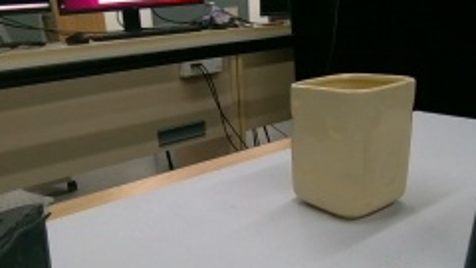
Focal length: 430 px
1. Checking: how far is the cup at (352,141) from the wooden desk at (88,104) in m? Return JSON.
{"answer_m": 1.262}
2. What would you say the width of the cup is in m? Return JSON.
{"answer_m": 0.097}
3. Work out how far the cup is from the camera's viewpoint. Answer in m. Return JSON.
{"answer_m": 0.334}
